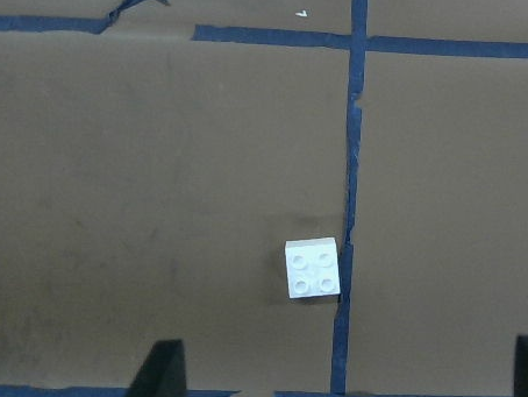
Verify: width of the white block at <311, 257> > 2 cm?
yep
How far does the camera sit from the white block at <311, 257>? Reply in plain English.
Seen from the camera, the white block at <311, 257> lies at a depth of 33.8 cm.
